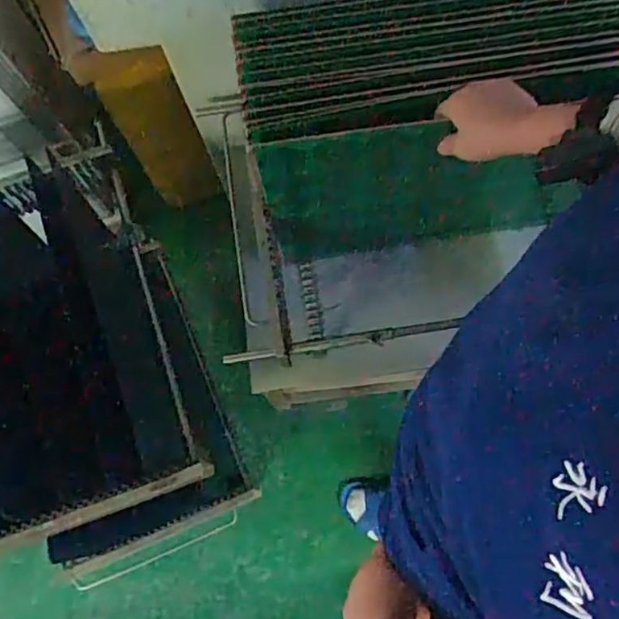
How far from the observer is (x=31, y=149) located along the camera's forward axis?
1.38 metres

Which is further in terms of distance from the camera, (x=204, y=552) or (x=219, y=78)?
(x=204, y=552)

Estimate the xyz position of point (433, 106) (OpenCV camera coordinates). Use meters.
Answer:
(0.142, -0.233, 0.719)

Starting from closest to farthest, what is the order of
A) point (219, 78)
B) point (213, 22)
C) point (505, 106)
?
point (505, 106), point (213, 22), point (219, 78)

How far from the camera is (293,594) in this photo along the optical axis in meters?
1.48

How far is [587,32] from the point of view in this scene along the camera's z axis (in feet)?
2.43

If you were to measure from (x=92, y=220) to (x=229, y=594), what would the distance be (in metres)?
0.90

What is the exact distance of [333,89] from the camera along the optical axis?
74.6 centimetres

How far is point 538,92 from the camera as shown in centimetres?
72.6

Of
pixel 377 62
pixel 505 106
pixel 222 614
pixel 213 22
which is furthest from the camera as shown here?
pixel 222 614

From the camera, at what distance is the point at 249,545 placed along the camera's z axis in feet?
4.96

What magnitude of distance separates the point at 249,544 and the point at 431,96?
1.16 m

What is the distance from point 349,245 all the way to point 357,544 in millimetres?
784

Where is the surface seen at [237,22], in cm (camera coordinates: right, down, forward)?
(-8.8, -35.4, 77.7)

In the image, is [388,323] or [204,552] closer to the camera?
[388,323]

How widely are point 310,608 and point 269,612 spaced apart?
0.10 metres

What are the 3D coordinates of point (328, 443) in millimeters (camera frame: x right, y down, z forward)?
(48, 330, 1568)

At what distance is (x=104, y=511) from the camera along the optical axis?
89.9cm

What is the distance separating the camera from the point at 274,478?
1547 mm

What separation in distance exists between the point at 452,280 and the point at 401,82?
439 mm

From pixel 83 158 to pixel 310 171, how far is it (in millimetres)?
479

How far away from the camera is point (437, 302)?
1104 mm

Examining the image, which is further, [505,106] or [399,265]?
[399,265]
